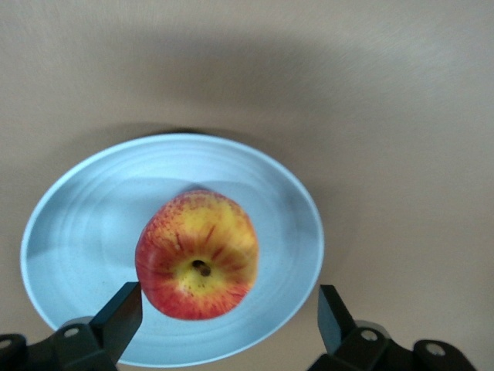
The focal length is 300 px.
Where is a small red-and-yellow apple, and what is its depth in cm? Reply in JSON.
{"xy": [197, 249], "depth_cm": 16.2}
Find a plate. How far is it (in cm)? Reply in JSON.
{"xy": [86, 223], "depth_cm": 19.3}
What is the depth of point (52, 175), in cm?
18.4
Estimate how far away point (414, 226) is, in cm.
26.3
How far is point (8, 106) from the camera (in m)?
0.164
